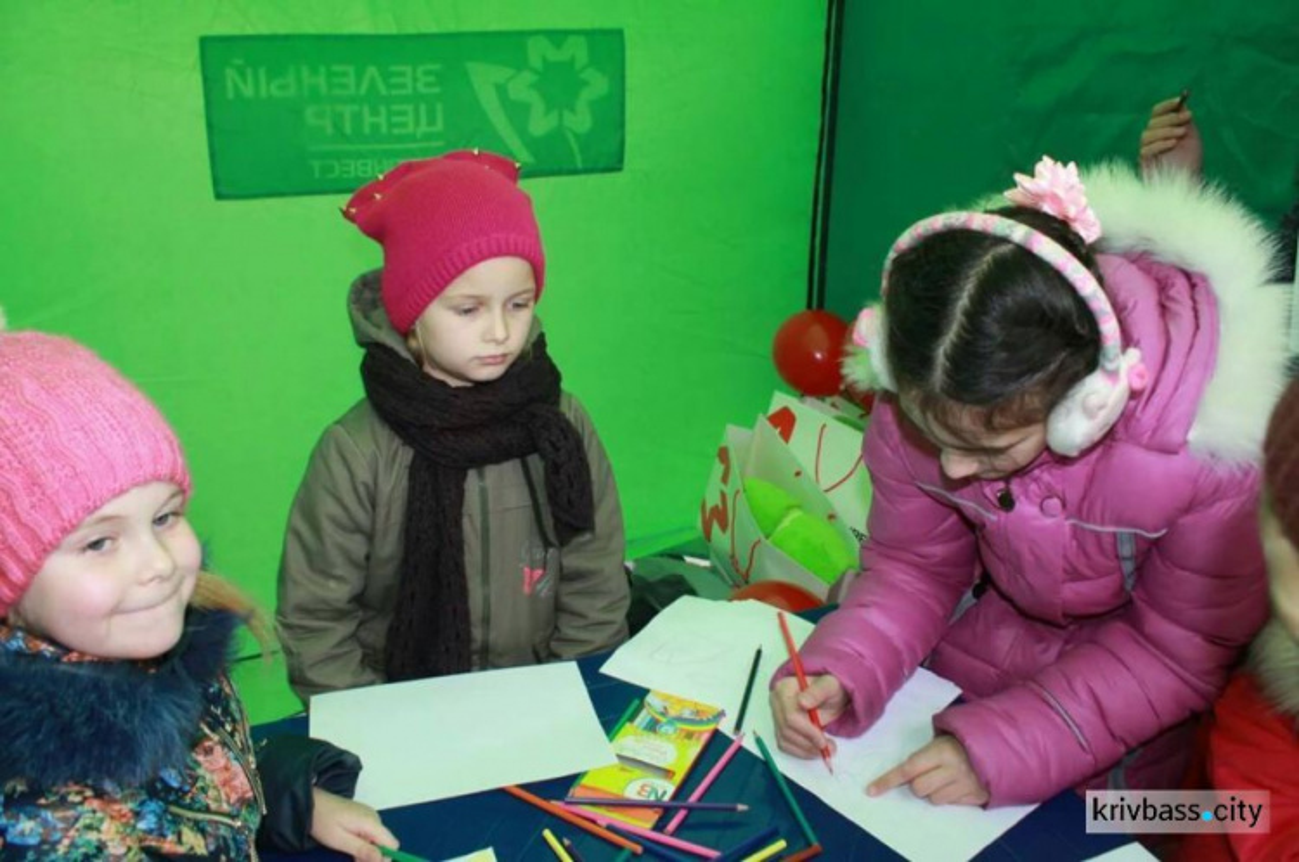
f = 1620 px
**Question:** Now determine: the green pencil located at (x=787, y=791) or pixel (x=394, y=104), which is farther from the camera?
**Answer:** pixel (x=394, y=104)

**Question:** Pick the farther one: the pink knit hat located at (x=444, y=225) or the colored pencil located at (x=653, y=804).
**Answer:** the pink knit hat

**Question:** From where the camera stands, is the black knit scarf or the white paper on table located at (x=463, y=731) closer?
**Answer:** the white paper on table

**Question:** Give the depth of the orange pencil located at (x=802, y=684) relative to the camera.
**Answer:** about 159 cm

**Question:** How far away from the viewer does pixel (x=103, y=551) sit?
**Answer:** about 128 cm

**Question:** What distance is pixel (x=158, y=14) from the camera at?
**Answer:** about 228 cm

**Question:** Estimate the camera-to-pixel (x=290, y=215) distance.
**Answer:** about 246 cm

